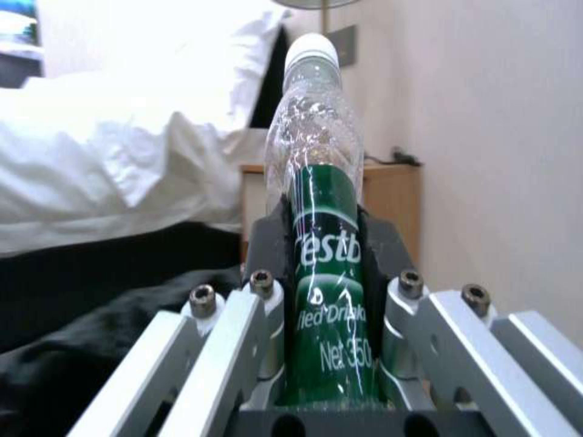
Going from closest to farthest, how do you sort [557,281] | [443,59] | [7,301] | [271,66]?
[7,301]
[557,281]
[443,59]
[271,66]

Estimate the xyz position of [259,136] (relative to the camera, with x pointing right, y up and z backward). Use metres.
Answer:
(-0.115, 0.218, -1.035)

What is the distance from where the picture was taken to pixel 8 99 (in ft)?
1.698

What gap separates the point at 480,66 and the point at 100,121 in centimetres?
87.5

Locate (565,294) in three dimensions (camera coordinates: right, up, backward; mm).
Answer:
(610, -127, -654)

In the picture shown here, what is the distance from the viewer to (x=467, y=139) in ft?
2.485

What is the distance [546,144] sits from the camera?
655 millimetres

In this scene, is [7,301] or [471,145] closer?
[7,301]

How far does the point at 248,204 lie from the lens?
0.820m

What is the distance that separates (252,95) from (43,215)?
2.113ft

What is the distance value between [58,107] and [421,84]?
861 millimetres

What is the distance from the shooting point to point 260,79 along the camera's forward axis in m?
1.023

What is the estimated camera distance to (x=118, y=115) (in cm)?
60.4

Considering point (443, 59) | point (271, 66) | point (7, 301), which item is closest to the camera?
point (7, 301)

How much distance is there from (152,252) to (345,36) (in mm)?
772

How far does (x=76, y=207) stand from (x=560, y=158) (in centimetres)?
101.3

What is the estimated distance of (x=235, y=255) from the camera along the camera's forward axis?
3.108ft

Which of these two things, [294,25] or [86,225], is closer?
[86,225]

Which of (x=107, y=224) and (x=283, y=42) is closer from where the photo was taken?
(x=107, y=224)

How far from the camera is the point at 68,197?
0.557 metres

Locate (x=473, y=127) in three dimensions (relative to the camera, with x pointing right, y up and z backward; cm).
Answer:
(46.2, 17.6, -74.7)

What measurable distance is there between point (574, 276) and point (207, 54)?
3.700ft

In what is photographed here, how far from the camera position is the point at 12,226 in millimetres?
509
